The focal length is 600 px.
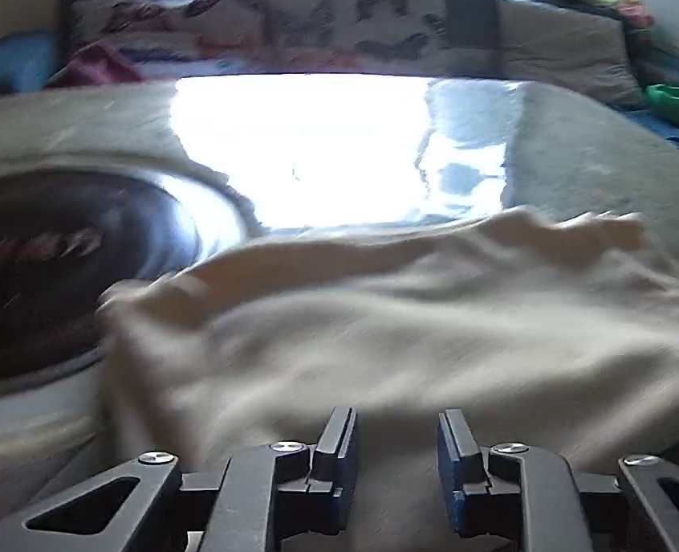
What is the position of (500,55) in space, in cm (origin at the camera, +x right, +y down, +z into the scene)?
(59.3, -83.6, 209.3)

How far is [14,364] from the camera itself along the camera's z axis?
22.5 cm

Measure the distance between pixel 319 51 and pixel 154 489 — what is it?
1.870 metres

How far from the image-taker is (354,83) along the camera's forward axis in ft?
2.027

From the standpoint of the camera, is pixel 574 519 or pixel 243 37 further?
pixel 243 37

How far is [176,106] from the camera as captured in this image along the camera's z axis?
1.688 feet

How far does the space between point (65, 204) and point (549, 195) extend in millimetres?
325

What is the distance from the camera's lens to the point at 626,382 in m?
0.189

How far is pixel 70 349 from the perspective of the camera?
23.6cm

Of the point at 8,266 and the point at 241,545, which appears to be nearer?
the point at 241,545

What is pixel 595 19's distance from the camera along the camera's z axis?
2.065 m

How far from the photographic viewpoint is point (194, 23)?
1665mm

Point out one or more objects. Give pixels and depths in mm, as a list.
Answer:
- cream garment (411,322): 220 mm

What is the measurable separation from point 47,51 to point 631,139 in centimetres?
150.0

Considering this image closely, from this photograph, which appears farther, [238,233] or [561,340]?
[238,233]

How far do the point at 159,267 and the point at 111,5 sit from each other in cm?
164.3

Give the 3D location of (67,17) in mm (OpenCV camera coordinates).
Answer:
(-856, -790, 1594)

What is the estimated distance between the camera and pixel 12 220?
0.326 m
